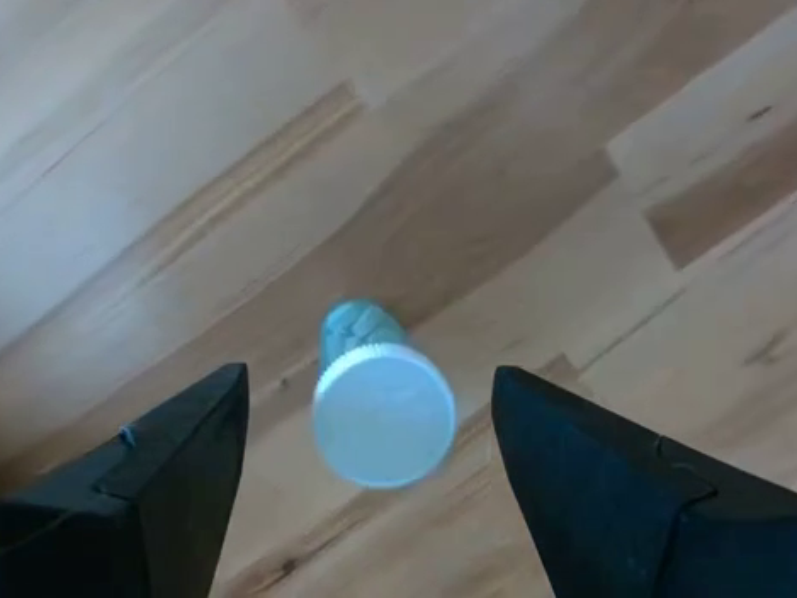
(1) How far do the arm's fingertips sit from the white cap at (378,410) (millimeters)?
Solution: 12 mm.
